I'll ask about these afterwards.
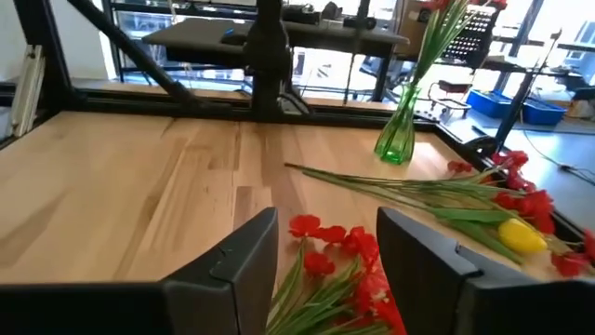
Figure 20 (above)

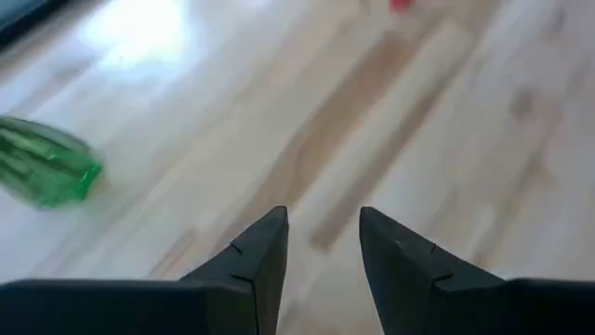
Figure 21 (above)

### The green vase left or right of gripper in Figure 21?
left

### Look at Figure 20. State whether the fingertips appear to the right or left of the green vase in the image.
left

